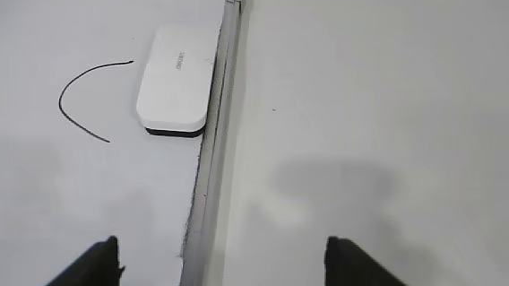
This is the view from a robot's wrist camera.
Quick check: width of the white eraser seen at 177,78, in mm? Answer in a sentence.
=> Width-wise, the white eraser seen at 177,78 comes in at 63mm.
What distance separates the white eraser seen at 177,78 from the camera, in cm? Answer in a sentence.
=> The white eraser seen at 177,78 sits 41.1cm from the camera.
